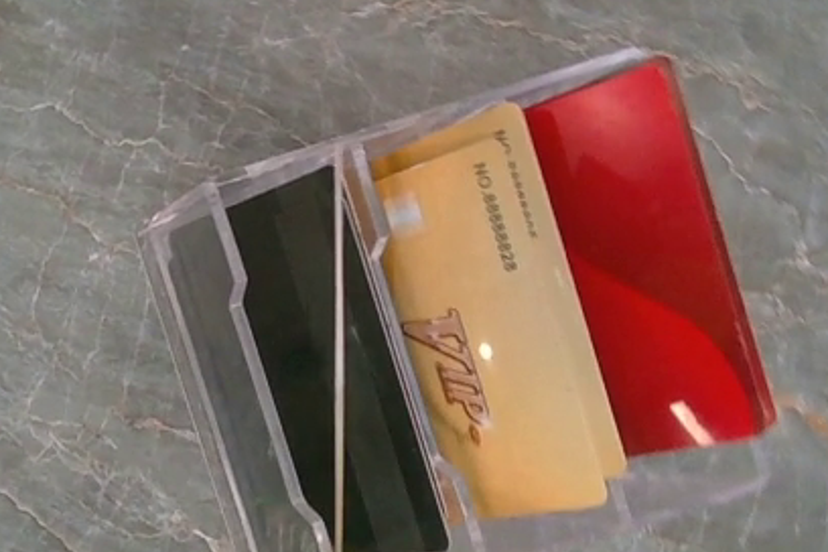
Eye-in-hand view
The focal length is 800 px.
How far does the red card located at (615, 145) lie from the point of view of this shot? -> Estimated at 17.7 cm.
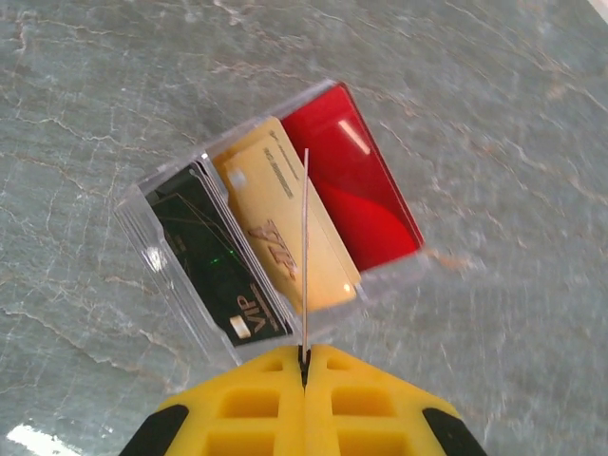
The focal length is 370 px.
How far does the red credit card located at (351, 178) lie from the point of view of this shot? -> Estimated at 17.4 cm.
